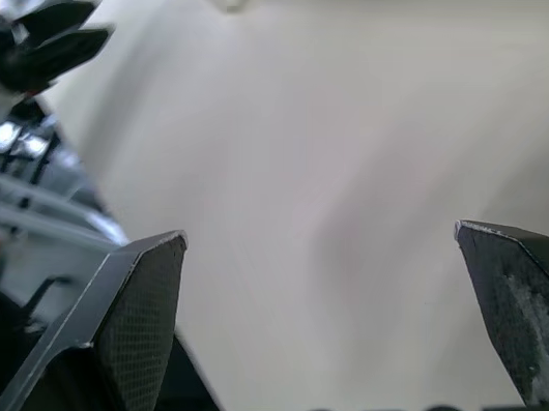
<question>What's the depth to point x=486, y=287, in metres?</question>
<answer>around 0.086 m</answer>
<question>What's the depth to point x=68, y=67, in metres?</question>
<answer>around 0.385 m</answer>
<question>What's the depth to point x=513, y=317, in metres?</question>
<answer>around 0.074 m</answer>
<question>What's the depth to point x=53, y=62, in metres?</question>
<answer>around 0.373 m</answer>
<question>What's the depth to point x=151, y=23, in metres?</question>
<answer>around 0.412 m</answer>
